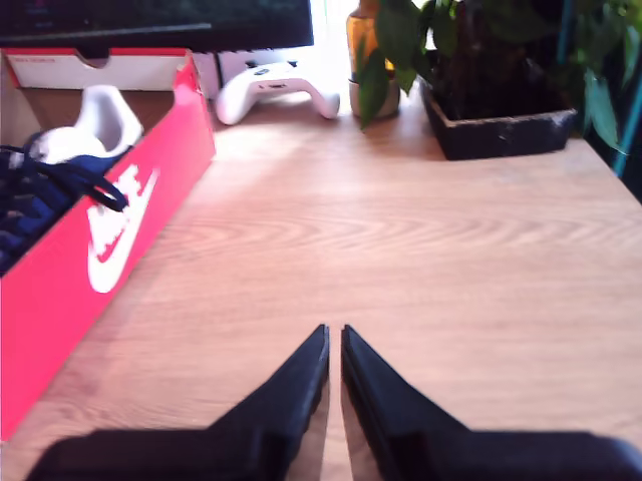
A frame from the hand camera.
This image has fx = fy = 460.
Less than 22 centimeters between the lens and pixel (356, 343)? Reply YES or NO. YES
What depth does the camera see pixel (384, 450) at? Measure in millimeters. 76
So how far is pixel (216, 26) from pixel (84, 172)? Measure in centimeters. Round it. 21
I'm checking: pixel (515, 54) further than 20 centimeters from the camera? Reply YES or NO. YES
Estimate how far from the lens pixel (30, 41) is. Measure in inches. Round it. 18
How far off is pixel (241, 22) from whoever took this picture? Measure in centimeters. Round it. 42
